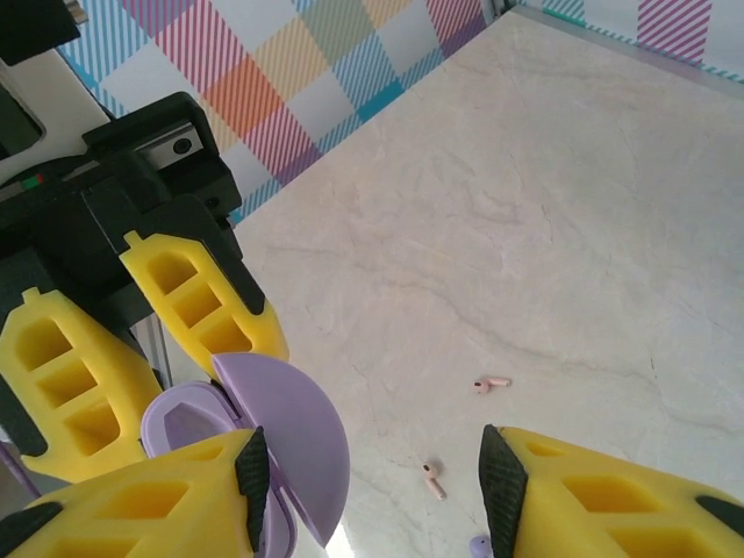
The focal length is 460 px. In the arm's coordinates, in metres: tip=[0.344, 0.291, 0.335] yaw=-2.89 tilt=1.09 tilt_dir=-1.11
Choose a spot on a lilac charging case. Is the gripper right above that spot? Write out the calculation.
Lilac charging case: pixel (264, 392)
Spot straight below the gripper: (540, 548)
Offset right in the picture ≈ -0.023 m
Offset up in the picture ≈ 0.014 m
Picture right, in the arm's axes = (cos(yaw), sin(yaw)) = (cos(-2.89), sin(-2.89)) = (-0.969, -0.249)
Picture up, in the arm's axes = (-sin(yaw), cos(yaw)) = (0.249, -0.969)
Move = offset right * picture right + offset up * picture up = -0.023 * (-0.969, -0.249) + 0.014 * (0.249, -0.969) = (0.026, -0.008) m
New position = tip + move = (0.344, 0.291) + (0.026, -0.008) = (0.370, 0.283) m
Length of the move = sqrt(0.026^2 + (-0.008)^2) = 0.027 m
Lined up (within 0.02 m)? 0.027 >= 0.02, so no
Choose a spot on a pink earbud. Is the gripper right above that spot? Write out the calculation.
Pink earbud: pixel (430, 471)
Spot straight below the gripper: (540, 548)
Offset right in the picture ≈ -0.079 m
Offset up in the picture ≈ 0.061 m
Picture right, in the arm's axes = (cos(yaw), sin(yaw)) = (cos(-2.89), sin(-2.89)) = (-0.969, -0.249)
Picture up, in the arm's axes = (-sin(yaw), cos(yaw)) = (0.249, -0.969)
Move = offset right * picture right + offset up * picture up = -0.079 * (-0.969, -0.249) + 0.061 * (0.249, -0.969) = (0.092, -0.039) m
New position = tip + move = (0.344, 0.291) + (0.092, -0.039) = (0.436, 0.252) m
Length of the move = sqrt(0.092^2 + (-0.039)^2) = 0.100 m
Lined up (within 0.02 m)? 0.100 >= 0.02, so no
